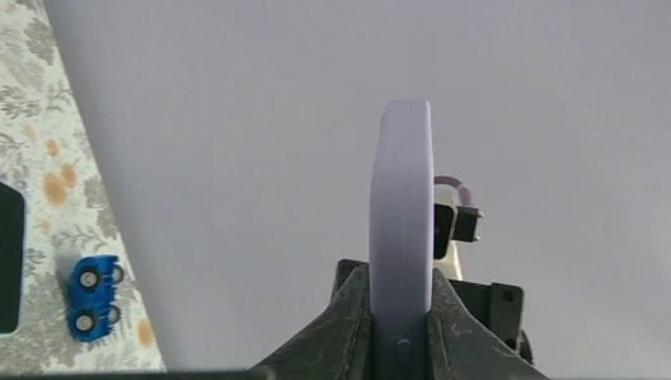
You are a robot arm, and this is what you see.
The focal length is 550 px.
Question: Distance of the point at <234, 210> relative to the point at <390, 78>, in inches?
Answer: 11.6 in

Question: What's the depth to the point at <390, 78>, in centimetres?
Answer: 76.9 cm

